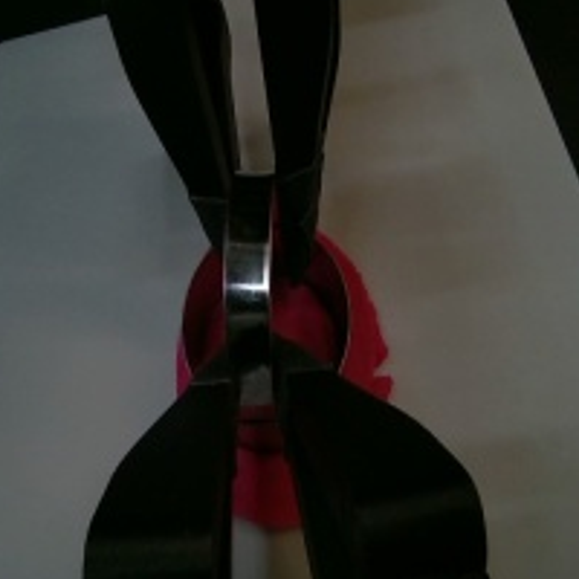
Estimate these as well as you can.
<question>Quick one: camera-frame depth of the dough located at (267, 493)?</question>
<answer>I'd estimate 14.5 cm.</answer>
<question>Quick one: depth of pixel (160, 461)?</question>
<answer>I'd estimate 8.6 cm.</answer>
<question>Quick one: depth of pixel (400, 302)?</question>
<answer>I'd estimate 16.0 cm.</answer>
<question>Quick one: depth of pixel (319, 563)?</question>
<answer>I'd estimate 10.7 cm.</answer>
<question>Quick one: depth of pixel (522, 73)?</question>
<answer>I'd estimate 18.5 cm.</answer>
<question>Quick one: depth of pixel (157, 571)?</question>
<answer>I'd estimate 6.7 cm.</answer>
